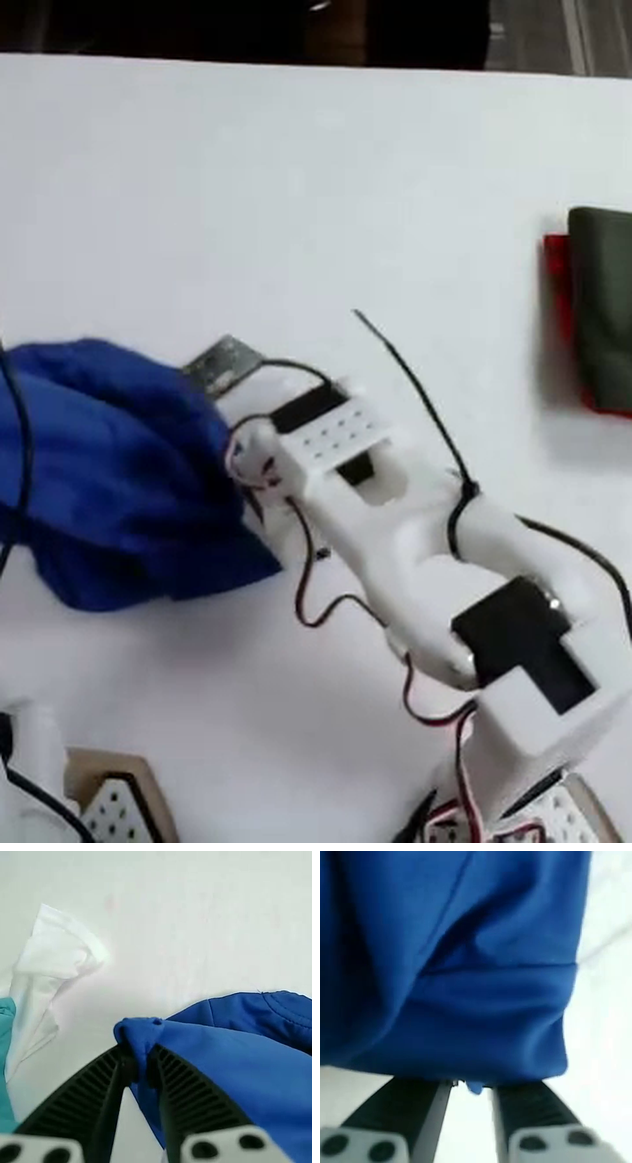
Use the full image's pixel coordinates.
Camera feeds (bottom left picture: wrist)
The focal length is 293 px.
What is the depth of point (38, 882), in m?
0.387
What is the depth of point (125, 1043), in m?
0.131
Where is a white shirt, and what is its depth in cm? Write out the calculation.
Pixel: (52, 975)
Opposite edges: (7, 1083), (78, 922)
Span in pixels = √((78 - 7)² + (1083 - 922)²) = 176 px
Actual span ≈ 18.7 cm
Distance = focal length × actual span / span in pixels = 293 × 18.7 / 176 = 31.1 cm
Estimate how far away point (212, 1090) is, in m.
0.097
